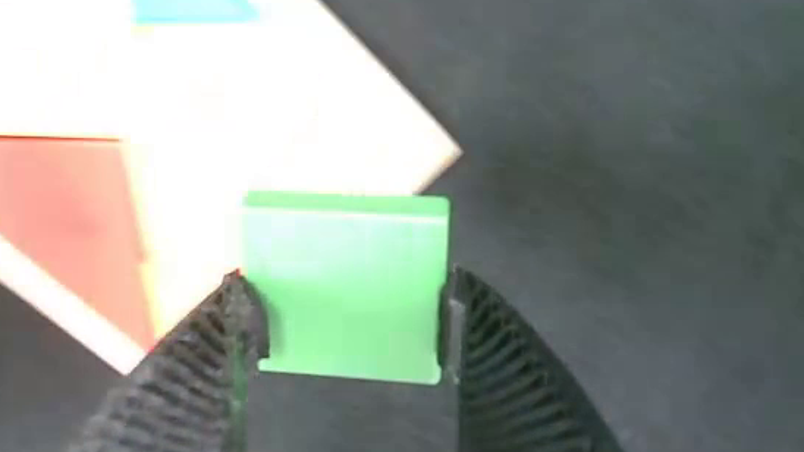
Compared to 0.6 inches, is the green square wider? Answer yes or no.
Yes.
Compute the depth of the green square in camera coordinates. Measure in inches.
4.9 inches.
